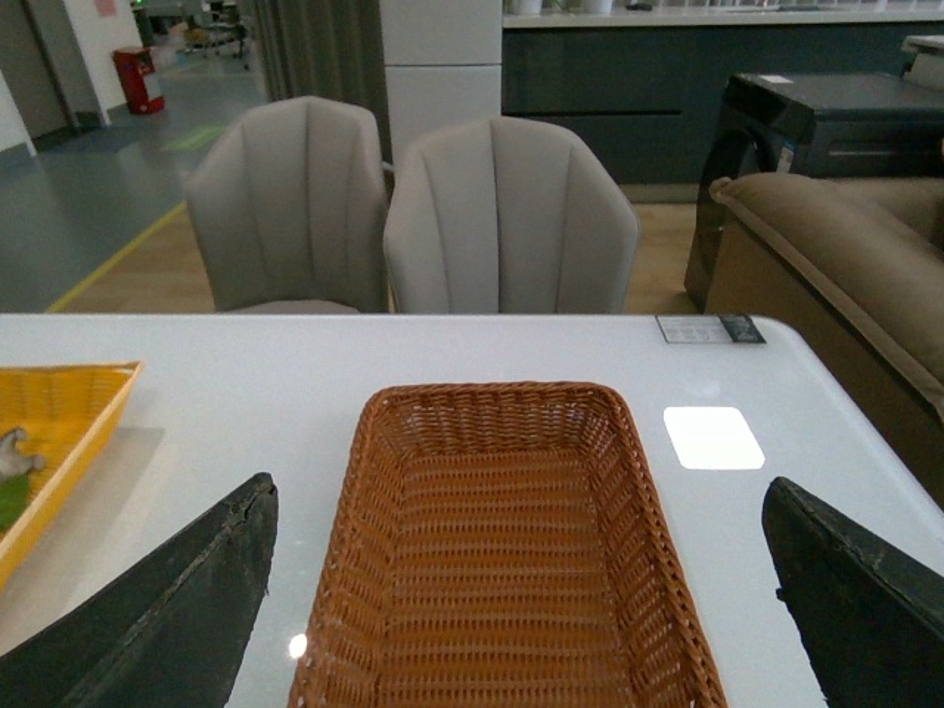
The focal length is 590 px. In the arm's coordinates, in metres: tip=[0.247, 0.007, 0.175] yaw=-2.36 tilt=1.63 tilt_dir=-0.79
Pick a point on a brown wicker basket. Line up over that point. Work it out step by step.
Brown wicker basket: at (502, 547)
Where the gripper would land: below the picture
Gap right in the picture: about 0.006 m
Gap up in the picture: about 0.281 m
Picture right, in the arm's axes = (cos(yaw), sin(yaw)) = (cos(-2.36), sin(-2.36)) = (-0.710, -0.704)
Picture up, in the arm's axes = (-sin(yaw), cos(yaw)) = (0.704, -0.710)
Move = gap right * picture right + gap up * picture up = 0.006 * (-0.710, -0.704) + 0.281 * (0.704, -0.710) = (0.194, -0.204) m
Target = tip + move = (0.247, 0.007) + (0.194, -0.204) = (0.441, -0.197) m
Length of the move = sqrt(0.194^2 + (-0.204)^2) = 0.282 m
Lined up to begin with (within 0.02 m)? 0.282 >= 0.02, so no
